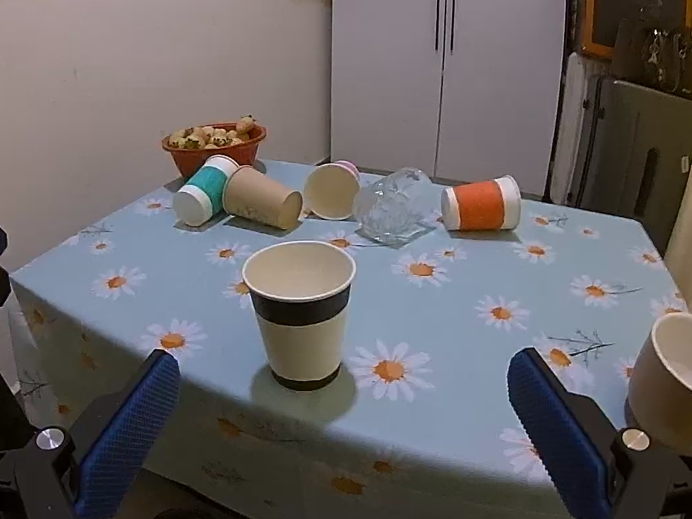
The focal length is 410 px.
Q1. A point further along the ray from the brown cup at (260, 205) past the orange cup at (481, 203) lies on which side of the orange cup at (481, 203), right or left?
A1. right

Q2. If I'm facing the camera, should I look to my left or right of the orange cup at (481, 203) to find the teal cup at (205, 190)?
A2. right

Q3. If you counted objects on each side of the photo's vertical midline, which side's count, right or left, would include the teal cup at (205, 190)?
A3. left

